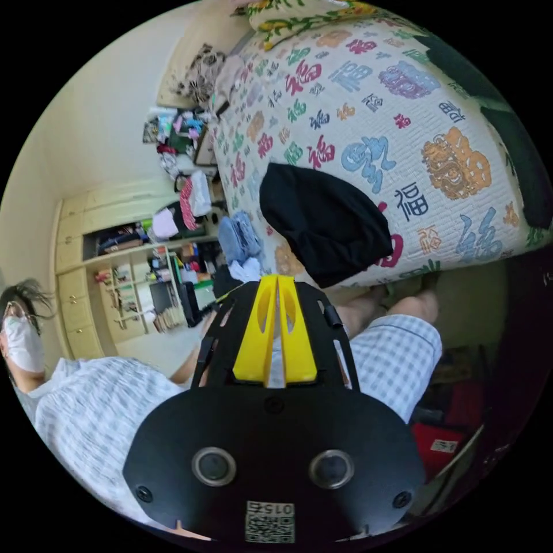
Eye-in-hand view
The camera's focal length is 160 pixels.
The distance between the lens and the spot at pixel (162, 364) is 2.18 m.
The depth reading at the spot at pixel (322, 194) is 0.48 m.
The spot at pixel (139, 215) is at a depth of 1.78 m.
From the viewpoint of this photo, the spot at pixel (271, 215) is 0.68 m away.
